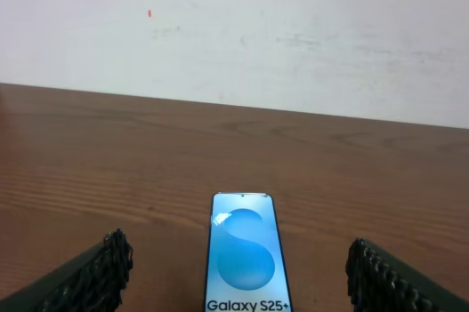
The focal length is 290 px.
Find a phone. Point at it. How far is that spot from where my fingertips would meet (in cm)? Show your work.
Where the fingertips would meet: pixel (236, 254), depth ≈ 9.5 cm
Phone: pixel (246, 277), depth ≈ 26.3 cm
Ahead = object depth - fingertip depth = 26.3 - 9.5 = 16.8 cm
Right of the fingertips ≈ 0.7 cm
Down from the fingertips ≈ 8.1 cm
Total distance = sqrt(ahead^2 + right^2 + down^2) = sqrt(16.8^2 + 0.7^2 + 8.1^2) = 18.7 cm
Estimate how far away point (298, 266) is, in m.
0.289
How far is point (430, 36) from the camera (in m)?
0.527
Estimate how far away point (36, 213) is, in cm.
31.8
